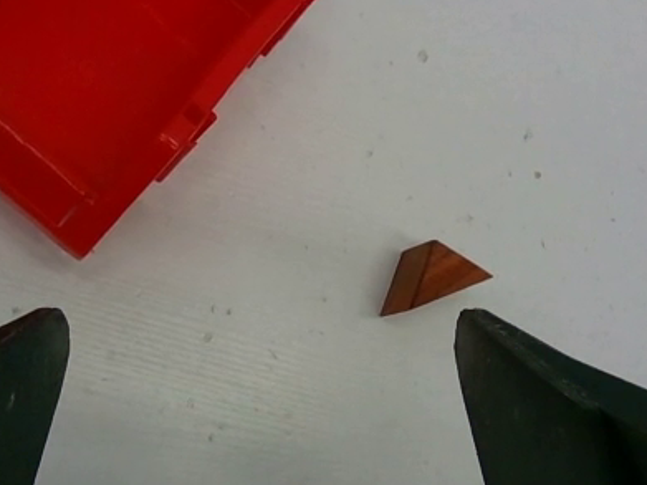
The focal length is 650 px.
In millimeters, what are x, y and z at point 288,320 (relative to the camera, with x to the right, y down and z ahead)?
(-18, 39, 320)

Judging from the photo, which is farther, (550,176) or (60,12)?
(550,176)

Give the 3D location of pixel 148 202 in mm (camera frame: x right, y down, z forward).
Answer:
(-83, -19, 300)

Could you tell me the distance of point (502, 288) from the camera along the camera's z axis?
0.393m

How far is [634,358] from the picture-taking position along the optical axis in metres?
0.434

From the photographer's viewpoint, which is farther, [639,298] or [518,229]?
[639,298]

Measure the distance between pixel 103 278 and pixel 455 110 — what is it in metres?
0.241

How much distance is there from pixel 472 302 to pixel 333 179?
4.31 inches

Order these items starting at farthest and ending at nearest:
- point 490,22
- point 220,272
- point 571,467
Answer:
point 490,22 → point 220,272 → point 571,467

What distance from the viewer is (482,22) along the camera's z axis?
439 millimetres

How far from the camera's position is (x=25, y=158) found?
24.0cm

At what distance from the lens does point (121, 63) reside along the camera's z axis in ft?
1.007

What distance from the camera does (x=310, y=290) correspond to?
1.083 ft

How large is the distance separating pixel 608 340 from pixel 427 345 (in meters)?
0.145

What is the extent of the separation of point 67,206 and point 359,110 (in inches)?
7.30

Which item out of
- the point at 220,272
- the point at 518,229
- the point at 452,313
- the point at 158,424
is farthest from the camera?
the point at 518,229

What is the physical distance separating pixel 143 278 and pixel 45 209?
0.059 metres

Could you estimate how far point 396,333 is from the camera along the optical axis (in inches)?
13.75

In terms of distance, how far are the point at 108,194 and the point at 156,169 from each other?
0.022 m

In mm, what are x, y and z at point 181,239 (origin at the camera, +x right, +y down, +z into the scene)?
(-68, -2, 303)

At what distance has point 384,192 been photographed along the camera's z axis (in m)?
0.367

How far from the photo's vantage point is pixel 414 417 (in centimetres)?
34.2

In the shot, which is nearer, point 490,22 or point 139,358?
point 139,358
